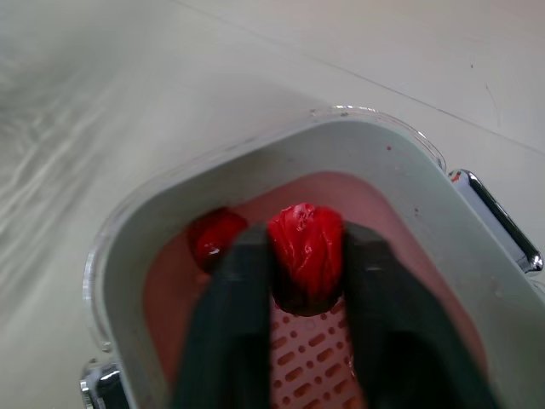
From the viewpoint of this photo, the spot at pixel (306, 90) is 10 in away.
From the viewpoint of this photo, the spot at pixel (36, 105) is 9 in away.
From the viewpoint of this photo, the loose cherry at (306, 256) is 3 in away.
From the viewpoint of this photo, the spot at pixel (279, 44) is 10 in away.
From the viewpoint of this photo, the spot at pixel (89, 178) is 8 in away.
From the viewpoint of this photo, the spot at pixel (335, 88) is 10 in away.
